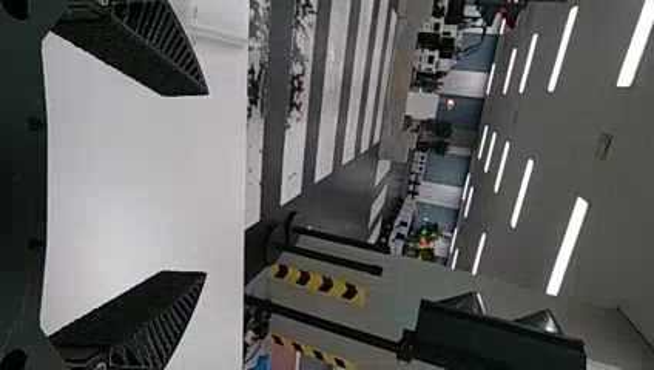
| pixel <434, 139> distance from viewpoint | 14.4m. |
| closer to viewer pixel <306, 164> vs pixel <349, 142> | Pixel <306, 164>. |
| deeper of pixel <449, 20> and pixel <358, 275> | Pixel <449, 20>. |
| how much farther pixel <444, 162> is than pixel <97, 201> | 14.1m. |
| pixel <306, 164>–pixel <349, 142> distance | 1.4m. |
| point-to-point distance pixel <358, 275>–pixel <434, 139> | 12.7m. |
